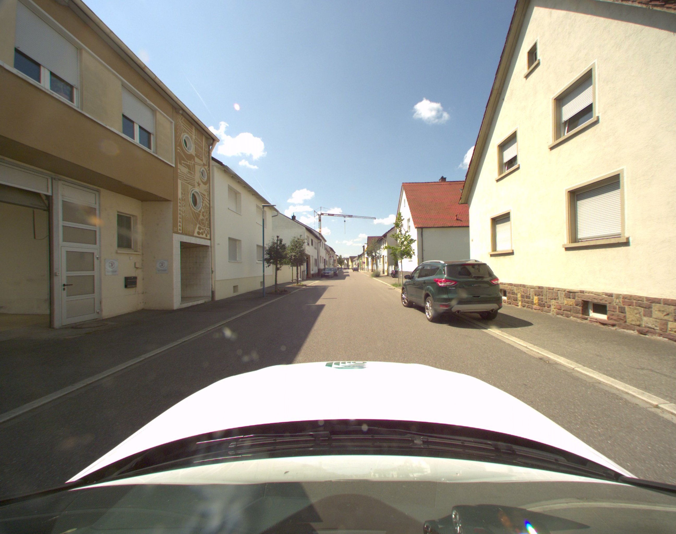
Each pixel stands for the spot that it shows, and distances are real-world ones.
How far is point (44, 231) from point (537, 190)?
15157 mm

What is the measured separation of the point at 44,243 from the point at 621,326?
50.7ft

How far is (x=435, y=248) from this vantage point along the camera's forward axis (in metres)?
21.6

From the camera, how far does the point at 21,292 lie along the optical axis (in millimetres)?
7869

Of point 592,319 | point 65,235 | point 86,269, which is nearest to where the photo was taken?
point 592,319

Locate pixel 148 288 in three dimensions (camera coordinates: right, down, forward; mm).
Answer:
(-7053, 826, 9194)

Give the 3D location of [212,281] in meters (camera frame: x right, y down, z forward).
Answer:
(-6.11, 0.72, 11.84)

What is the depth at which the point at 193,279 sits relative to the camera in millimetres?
11651

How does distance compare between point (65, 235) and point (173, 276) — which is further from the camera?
point (173, 276)

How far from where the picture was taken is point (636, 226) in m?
5.03

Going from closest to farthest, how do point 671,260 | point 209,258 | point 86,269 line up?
point 671,260 < point 86,269 < point 209,258

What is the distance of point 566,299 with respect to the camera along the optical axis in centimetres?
666

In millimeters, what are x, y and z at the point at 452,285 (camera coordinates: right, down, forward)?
(2750, 492, 6345)

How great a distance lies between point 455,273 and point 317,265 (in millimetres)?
37804

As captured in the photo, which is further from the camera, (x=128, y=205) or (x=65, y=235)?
(x=128, y=205)

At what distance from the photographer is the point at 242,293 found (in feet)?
48.3

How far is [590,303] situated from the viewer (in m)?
6.22

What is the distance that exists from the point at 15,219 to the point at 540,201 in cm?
1613

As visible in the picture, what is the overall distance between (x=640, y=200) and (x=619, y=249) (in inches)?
40.1

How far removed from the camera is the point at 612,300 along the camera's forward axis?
551 centimetres

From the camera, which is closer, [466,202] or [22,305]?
[22,305]

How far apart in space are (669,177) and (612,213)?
126 cm

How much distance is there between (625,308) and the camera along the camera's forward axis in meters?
5.21
